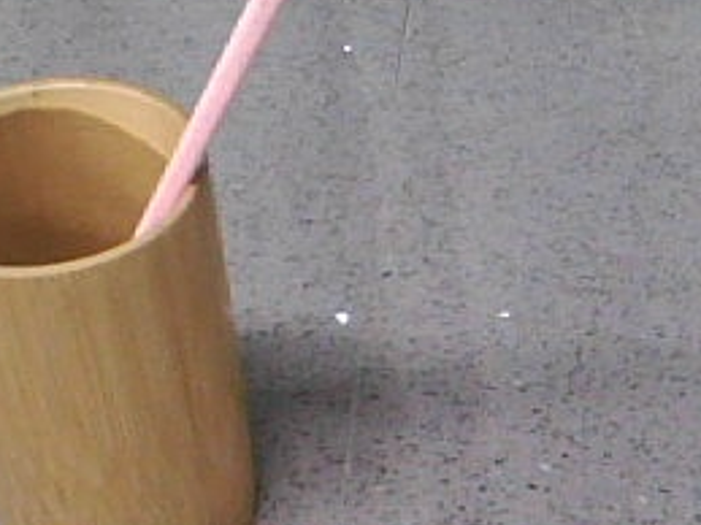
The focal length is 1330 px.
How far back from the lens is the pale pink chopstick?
29.6 cm
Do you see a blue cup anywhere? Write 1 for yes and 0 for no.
0
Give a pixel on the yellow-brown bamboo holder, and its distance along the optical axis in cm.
(79, 353), 31.4 cm
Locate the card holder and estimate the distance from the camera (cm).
No card holder in this image
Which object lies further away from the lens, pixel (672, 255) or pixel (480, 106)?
Pixel (480, 106)
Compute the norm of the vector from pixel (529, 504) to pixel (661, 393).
6.7 cm
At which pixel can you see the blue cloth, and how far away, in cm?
No blue cloth in view
